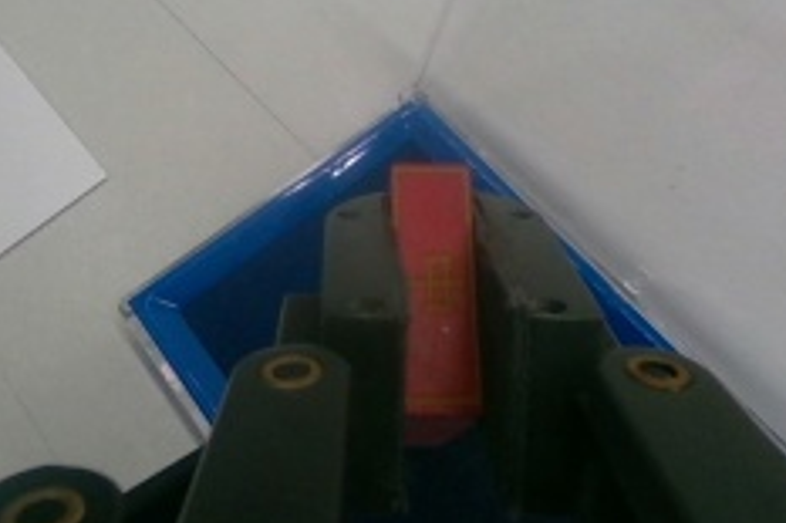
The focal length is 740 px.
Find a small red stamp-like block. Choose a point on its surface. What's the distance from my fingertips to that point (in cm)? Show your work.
Where the fingertips would meet: at (420, 257), depth ≈ 11.2 cm
Small red stamp-like block: at (430, 190), depth ≈ 10.7 cm
Ahead = object depth - fingertip depth = 10.7 - 11.2 = -0.5 cm
Right of the fingertips ≈ 0.1 cm
Down from the fingertips ≈ -1.0 cm
Distance = √(ahead² + right² + down²) = √((-0.5)² + 0.1² + (-1.0)²) = 1.1 cm
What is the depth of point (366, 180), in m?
0.170
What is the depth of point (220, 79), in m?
0.205
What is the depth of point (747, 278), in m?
0.169
